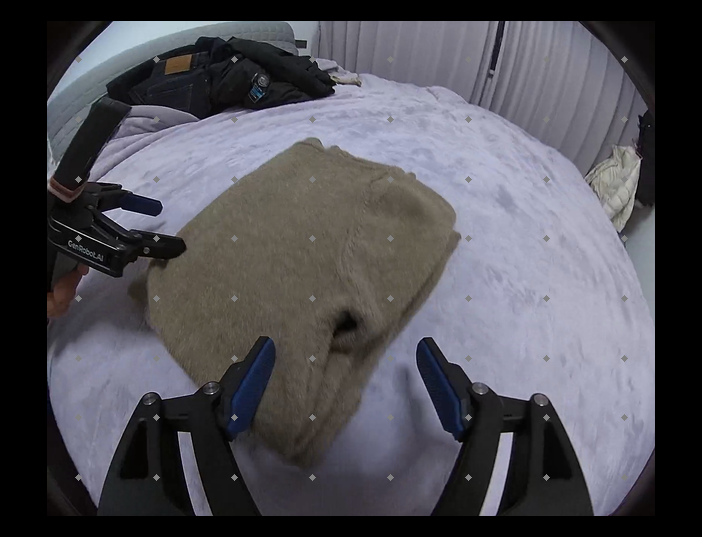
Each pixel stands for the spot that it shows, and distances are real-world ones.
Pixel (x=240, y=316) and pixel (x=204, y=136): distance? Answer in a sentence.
A straight line from pixel (x=240, y=316) to pixel (x=204, y=136) would be 0.489 m long.
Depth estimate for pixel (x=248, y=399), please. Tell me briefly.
Pixel (x=248, y=399) lies at roughly 0.074 m from the camera.
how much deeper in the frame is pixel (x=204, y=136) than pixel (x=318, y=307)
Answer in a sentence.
The depth gap between pixel (x=318, y=307) and the farther pixel (x=204, y=136) is 0.243 m.
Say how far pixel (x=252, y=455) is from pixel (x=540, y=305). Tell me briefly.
Straight-line distance, pixel (x=252, y=455) to pixel (x=540, y=305): 0.262 m.
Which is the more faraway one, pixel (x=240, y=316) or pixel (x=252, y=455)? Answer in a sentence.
Between pixel (x=240, y=316) and pixel (x=252, y=455), the greater distance from the camera belongs to pixel (x=240, y=316).
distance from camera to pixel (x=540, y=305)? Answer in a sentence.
From where the picture was taken, pixel (x=540, y=305) is about 0.166 m away.
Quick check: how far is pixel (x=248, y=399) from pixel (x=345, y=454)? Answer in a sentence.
The direct distance between pixel (x=248, y=399) and pixel (x=345, y=454) works out to 0.068 m.
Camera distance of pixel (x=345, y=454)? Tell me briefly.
The range from the camera to pixel (x=345, y=454) is 0.101 m.
